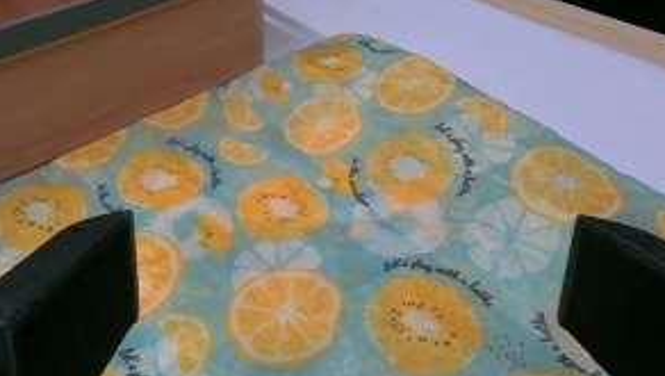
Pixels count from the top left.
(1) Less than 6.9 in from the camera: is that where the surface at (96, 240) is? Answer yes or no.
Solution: yes
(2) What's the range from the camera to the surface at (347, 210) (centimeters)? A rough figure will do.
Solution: Looks like 26 cm.
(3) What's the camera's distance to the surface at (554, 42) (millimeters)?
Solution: Estimated at 393 mm.
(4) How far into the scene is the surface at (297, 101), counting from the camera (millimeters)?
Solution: Somewhere near 319 mm.
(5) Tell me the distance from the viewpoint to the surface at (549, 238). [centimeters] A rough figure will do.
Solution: Maybe 25 cm.
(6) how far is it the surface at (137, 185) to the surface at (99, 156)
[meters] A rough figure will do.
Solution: It's about 0.04 m.
